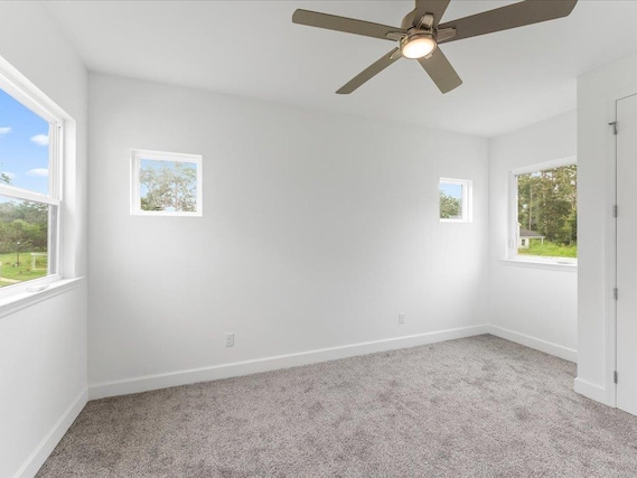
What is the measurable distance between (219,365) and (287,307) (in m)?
0.82

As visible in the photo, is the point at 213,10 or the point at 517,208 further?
the point at 517,208

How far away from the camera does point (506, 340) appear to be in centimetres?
403

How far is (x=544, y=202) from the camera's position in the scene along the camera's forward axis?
12.3ft

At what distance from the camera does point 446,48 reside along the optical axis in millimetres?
2247

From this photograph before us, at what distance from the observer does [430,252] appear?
3988 mm

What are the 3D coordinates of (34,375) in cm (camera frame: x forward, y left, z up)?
(173, 158, -76)

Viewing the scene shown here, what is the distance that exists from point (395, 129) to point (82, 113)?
3056mm

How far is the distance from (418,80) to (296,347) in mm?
2757

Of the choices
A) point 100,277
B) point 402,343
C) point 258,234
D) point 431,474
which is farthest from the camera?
point 402,343

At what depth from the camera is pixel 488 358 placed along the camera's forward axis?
3.43 m

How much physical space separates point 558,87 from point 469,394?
9.22ft

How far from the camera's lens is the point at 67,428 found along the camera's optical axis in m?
2.12

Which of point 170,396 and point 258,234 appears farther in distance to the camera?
point 258,234

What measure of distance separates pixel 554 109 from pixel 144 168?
162 inches

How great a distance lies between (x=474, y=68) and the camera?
2.53 metres

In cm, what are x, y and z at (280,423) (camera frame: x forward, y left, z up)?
(222, 27, -130)

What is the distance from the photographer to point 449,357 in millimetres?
3464

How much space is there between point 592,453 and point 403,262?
223 centimetres

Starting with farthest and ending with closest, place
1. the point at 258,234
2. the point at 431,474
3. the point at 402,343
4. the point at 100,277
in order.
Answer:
the point at 402,343 → the point at 258,234 → the point at 100,277 → the point at 431,474

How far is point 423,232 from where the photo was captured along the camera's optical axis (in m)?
3.94

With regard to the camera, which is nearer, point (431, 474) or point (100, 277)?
point (431, 474)

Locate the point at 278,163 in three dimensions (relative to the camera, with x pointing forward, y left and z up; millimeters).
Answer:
(3179, 408, 754)
